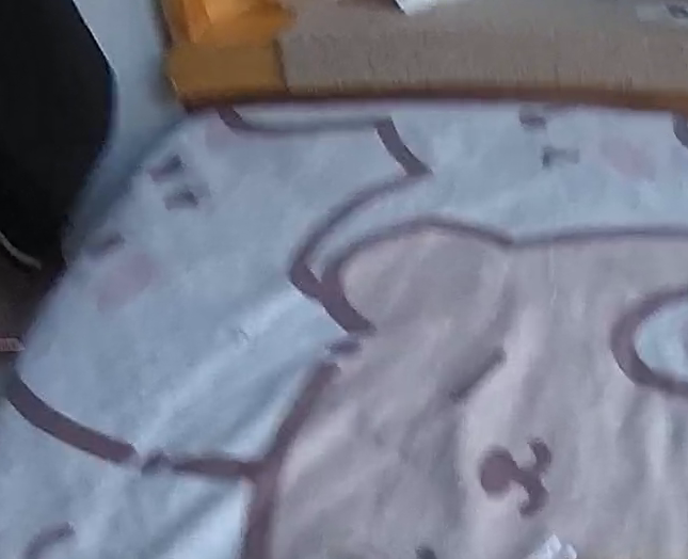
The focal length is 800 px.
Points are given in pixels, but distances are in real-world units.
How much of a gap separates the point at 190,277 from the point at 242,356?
0.228 feet

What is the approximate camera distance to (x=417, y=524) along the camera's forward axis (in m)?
0.28

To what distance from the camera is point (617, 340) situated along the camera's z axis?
0.35 m

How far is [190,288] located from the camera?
40.0 centimetres

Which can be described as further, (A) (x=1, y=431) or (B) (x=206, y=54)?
(B) (x=206, y=54)

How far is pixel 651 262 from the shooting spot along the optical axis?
15.68 inches

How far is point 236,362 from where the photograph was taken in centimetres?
35.5

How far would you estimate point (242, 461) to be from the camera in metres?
0.31

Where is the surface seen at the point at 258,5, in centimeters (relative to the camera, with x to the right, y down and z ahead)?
(-7.3, -23.3, 65.0)

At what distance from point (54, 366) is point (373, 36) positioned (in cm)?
32.0

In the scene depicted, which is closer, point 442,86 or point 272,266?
point 272,266

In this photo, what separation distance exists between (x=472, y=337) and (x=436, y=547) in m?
0.11

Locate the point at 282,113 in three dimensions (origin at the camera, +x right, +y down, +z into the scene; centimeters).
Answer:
(-4.3, -11.5, 54.8)

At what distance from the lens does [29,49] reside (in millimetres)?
481

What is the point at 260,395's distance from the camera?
337 millimetres

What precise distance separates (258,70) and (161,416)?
0.33 meters

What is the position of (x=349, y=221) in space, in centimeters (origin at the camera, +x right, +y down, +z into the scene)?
(0.3, -3.1, 43.4)

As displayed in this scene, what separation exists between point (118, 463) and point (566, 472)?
177mm

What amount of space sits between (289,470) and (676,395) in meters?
0.17

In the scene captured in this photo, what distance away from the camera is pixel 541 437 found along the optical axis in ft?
1.01
